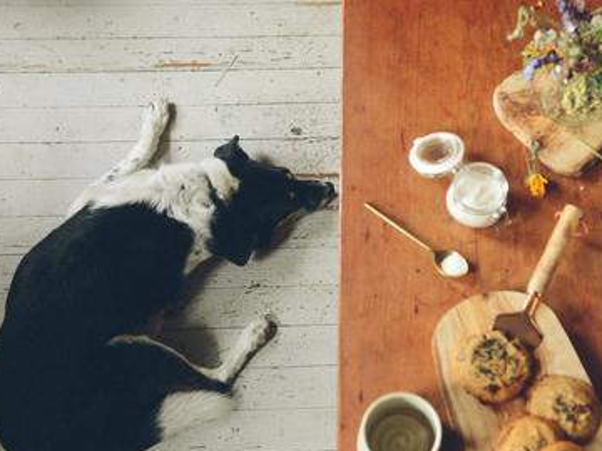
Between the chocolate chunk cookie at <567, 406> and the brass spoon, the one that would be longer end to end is the brass spoon.
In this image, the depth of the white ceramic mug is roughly 41 inches.
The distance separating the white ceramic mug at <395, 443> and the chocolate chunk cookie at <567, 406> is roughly 7 inches.
